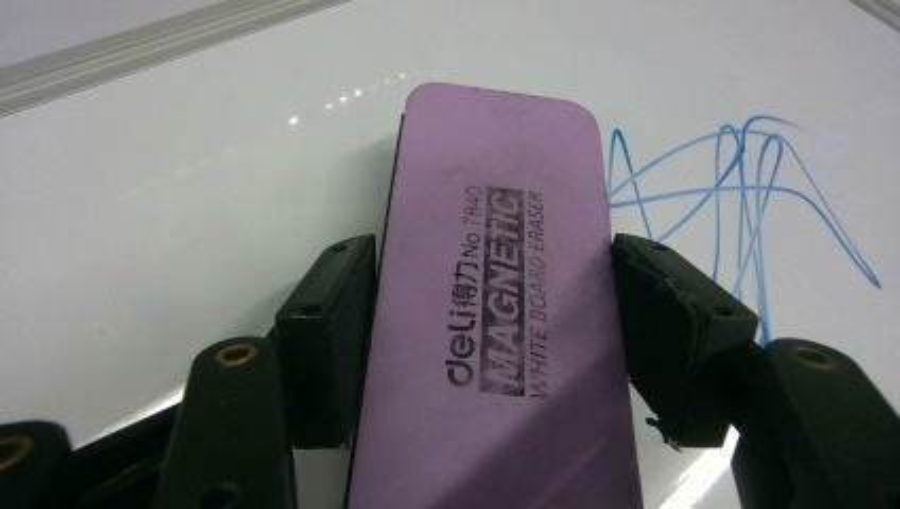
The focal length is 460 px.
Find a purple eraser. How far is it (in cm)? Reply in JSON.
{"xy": [495, 423], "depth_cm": 7.5}
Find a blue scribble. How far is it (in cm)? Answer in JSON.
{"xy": [754, 153], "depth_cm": 16.5}
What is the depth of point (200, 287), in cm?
11.5
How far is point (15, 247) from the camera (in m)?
0.114
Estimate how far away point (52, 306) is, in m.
0.109
